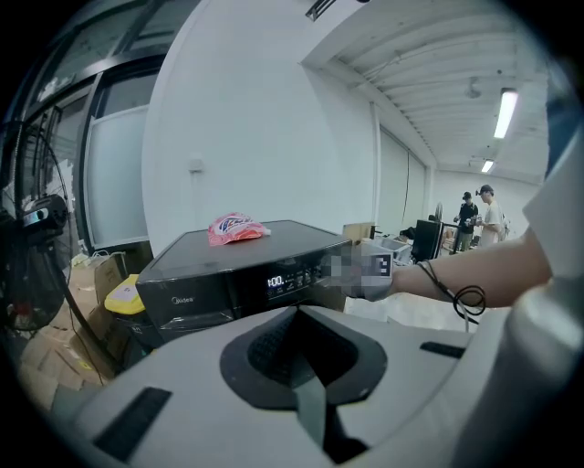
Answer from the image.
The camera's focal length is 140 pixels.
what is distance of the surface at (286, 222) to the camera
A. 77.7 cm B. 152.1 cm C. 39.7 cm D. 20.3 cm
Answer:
A
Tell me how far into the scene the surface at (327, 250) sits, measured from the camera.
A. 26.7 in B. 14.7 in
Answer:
B
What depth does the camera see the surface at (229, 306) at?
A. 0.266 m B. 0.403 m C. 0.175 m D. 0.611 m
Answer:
A
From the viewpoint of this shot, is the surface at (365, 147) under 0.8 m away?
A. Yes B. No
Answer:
B
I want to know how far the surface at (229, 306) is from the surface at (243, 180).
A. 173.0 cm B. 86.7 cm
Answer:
B
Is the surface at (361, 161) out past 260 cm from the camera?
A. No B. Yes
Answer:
A
